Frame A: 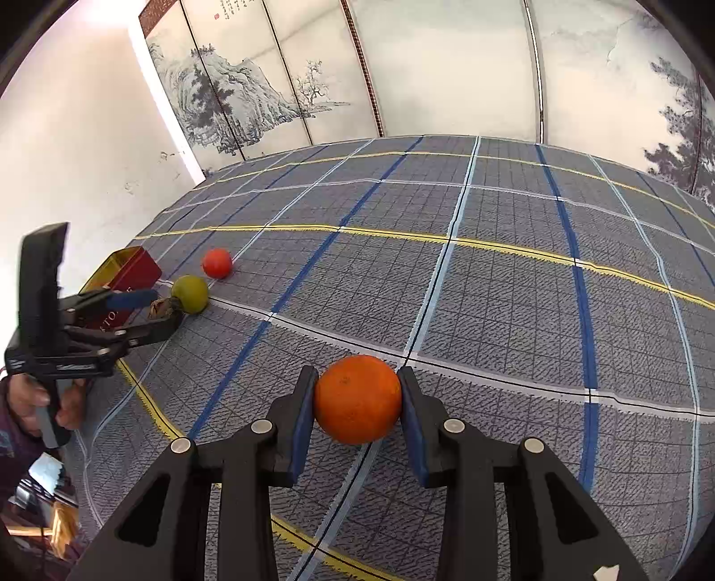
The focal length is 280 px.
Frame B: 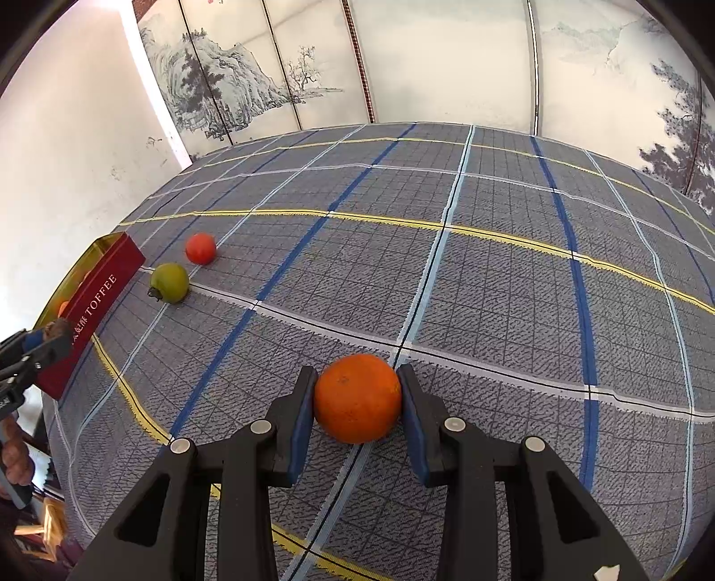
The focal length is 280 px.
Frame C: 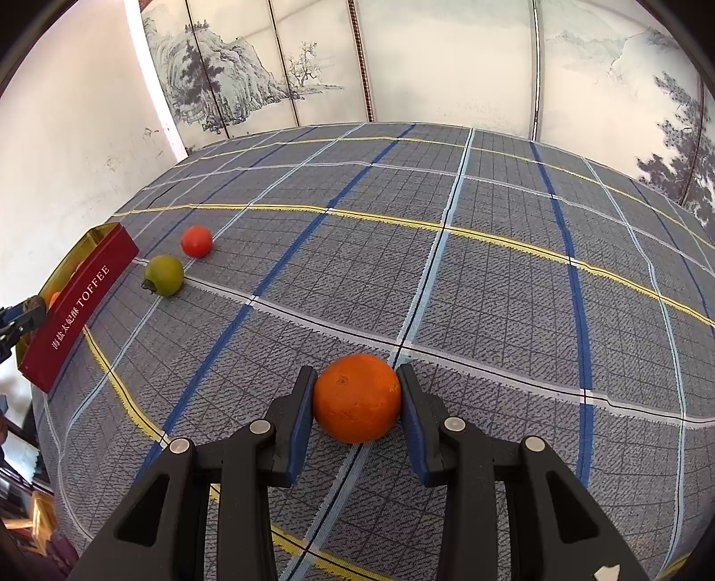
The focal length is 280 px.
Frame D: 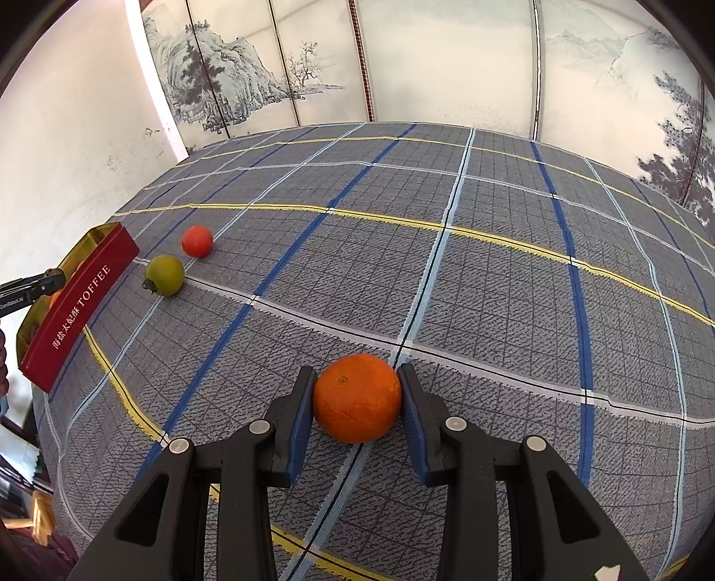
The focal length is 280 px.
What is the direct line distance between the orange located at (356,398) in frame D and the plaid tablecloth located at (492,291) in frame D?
10.9 cm.
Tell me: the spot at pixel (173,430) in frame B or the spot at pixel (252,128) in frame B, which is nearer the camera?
The spot at pixel (173,430) in frame B.
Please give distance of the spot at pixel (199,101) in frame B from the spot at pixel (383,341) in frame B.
171.2 cm.
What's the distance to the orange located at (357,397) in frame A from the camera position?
9.6 cm.
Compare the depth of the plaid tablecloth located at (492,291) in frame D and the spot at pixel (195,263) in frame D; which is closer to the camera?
The plaid tablecloth located at (492,291) in frame D.
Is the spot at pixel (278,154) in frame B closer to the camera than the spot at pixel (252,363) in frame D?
No.
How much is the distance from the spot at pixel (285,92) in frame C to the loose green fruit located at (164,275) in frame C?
117.1 cm.
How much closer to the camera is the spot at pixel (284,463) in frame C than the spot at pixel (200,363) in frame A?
11.6 cm.
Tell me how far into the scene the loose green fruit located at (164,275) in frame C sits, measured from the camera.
18.0 cm.
